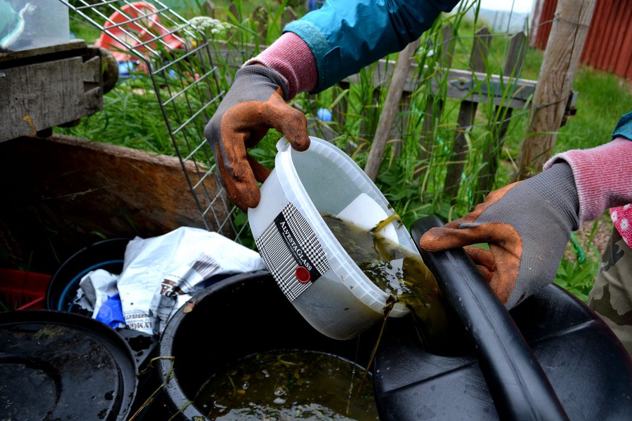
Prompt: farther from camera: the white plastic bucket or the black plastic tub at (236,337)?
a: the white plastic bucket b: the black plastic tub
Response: b

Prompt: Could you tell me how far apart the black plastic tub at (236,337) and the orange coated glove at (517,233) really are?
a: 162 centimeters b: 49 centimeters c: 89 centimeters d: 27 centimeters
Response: b

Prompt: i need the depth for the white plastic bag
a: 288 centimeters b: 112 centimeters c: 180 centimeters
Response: b

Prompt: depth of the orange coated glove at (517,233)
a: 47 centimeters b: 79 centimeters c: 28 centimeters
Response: b

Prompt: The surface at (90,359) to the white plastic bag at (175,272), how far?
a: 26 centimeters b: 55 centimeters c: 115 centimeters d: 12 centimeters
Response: a

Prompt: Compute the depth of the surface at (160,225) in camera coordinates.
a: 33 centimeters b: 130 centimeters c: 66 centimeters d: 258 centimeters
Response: b

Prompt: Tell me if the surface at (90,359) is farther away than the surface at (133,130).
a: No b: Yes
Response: a

